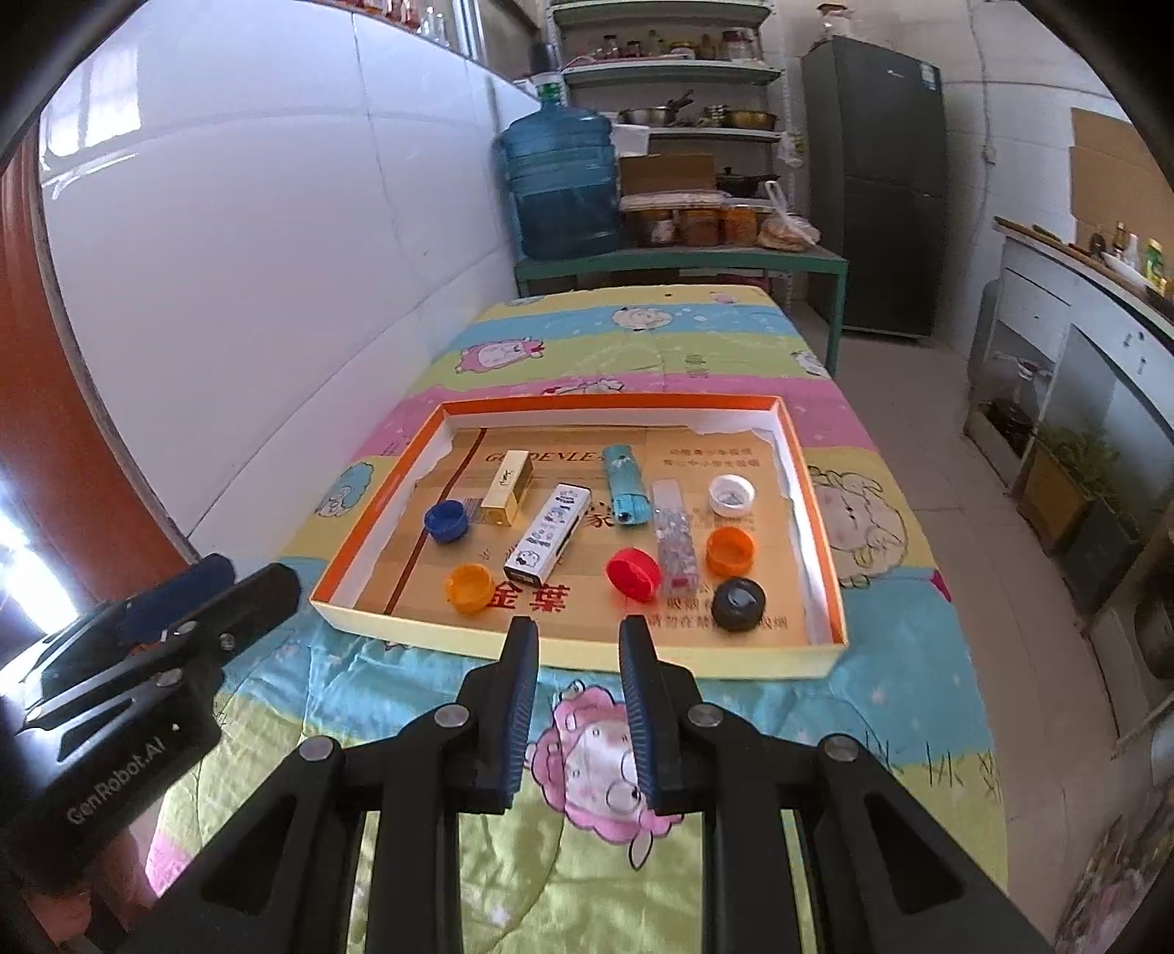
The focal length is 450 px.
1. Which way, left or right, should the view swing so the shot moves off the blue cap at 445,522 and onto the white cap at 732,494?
right
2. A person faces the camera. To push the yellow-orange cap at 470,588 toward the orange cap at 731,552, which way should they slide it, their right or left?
left
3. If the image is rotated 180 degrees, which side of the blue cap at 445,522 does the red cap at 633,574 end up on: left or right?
left
